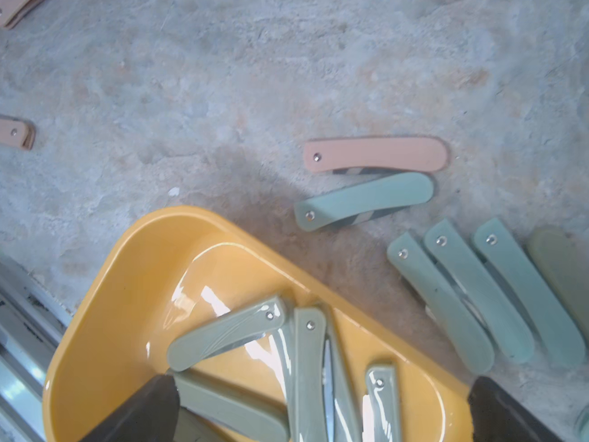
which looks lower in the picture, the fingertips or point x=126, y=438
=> point x=126, y=438
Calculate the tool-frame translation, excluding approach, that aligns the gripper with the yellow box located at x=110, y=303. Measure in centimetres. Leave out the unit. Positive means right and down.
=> [-13.2, 4.3]
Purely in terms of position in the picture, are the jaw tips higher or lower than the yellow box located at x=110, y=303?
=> lower
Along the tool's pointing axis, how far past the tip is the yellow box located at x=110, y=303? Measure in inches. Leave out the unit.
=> 3.3
